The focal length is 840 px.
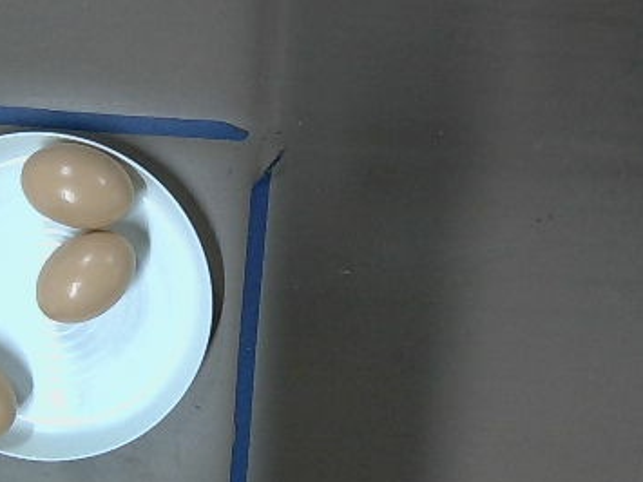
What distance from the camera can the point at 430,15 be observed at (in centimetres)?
44.3

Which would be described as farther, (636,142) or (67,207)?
(636,142)

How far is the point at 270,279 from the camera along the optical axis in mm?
460

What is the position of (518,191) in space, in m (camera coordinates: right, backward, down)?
(0.105, -0.462, -0.026)

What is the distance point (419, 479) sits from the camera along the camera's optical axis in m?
0.488

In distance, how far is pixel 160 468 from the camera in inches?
18.69

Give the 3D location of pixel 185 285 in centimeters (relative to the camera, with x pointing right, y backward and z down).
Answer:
(-7.4, -44.8, 2.4)

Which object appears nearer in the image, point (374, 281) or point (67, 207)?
point (67, 207)

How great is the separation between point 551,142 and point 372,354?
14.8cm

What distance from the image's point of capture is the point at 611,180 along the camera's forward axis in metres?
0.465

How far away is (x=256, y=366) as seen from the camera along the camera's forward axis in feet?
1.537

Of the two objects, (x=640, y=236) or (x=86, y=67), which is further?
(x=640, y=236)

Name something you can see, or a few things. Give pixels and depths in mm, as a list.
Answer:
- plate [127,372]: 457 mm

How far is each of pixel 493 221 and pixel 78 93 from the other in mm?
232

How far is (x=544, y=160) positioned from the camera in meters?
0.460

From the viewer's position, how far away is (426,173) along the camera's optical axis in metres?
0.457

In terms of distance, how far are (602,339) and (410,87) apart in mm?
176

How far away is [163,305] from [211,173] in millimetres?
77
